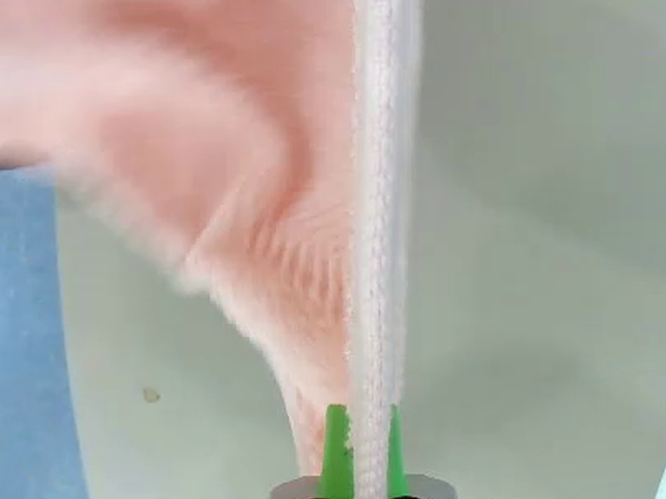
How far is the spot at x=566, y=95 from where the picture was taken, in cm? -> 41.9 cm.
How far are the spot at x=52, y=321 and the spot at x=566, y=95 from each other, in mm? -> 1650 mm.
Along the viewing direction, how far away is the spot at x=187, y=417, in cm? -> 56.3 cm.
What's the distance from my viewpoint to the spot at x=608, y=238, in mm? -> 435 mm.
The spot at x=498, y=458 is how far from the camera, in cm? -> 49.9 cm.
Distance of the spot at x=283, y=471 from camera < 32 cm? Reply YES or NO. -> NO.
